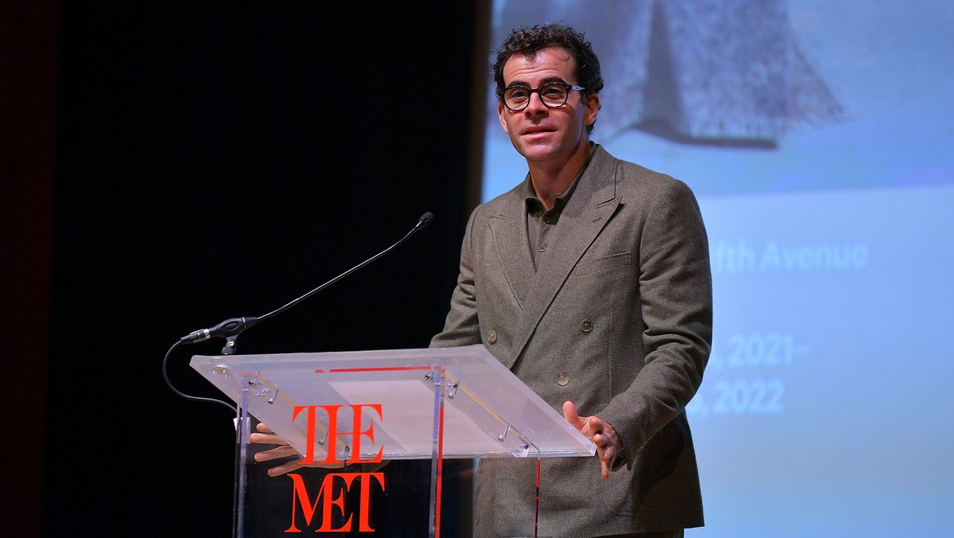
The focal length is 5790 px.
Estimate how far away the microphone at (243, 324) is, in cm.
878.0
